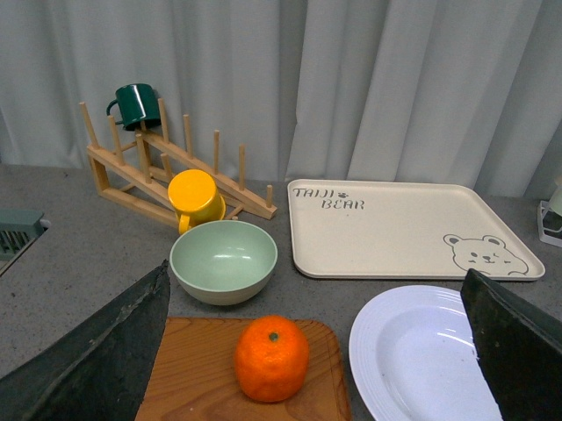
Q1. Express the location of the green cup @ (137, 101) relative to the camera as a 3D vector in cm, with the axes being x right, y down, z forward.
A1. (-25.6, -20.5, 62.3)

